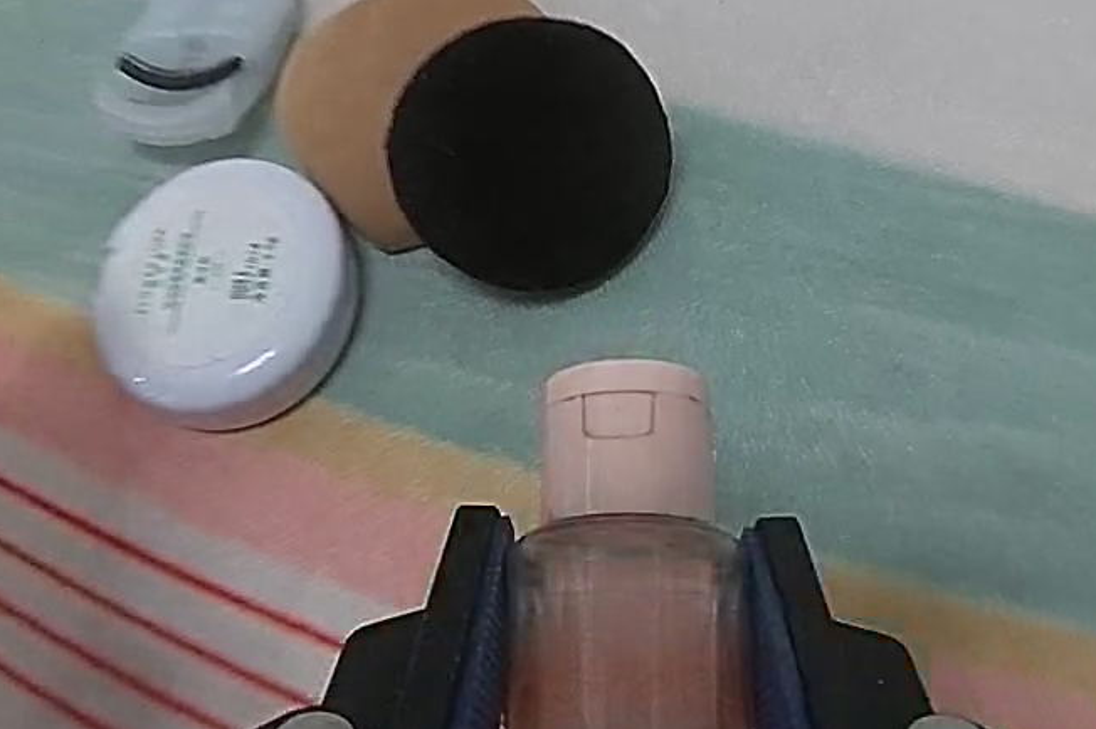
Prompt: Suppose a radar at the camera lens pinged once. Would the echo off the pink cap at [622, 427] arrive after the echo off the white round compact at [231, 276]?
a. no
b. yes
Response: a

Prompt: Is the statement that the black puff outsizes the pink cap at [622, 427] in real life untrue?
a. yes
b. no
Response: b

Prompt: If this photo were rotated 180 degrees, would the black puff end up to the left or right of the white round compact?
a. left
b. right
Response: a

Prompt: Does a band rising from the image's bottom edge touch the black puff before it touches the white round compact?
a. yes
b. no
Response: b

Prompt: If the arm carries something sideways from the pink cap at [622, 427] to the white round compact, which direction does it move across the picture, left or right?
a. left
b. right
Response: a

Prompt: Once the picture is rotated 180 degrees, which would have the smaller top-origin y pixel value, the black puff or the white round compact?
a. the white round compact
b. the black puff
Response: a

